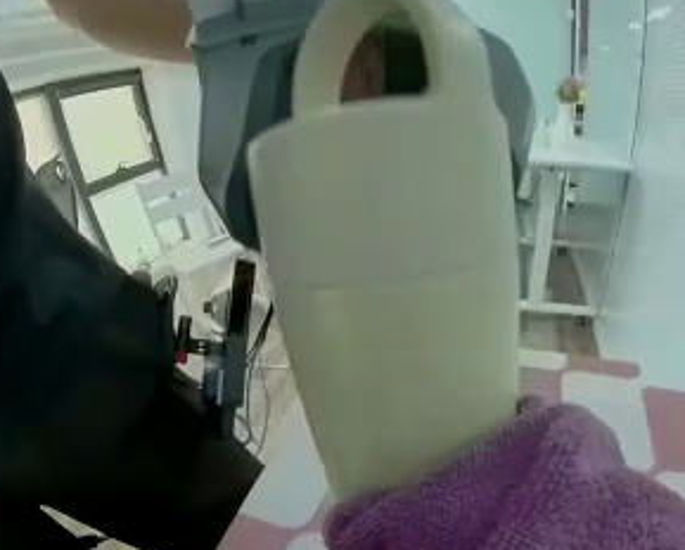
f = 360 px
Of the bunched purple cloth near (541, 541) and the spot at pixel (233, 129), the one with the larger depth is the spot at pixel (233, 129).
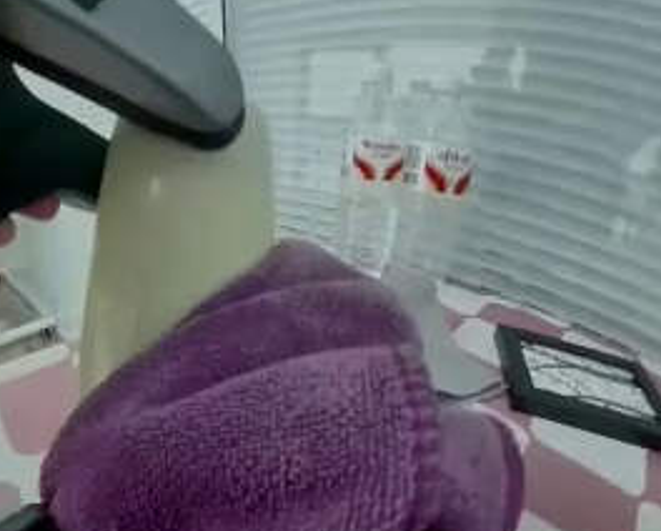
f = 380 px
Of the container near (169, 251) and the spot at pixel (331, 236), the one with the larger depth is the spot at pixel (331, 236).
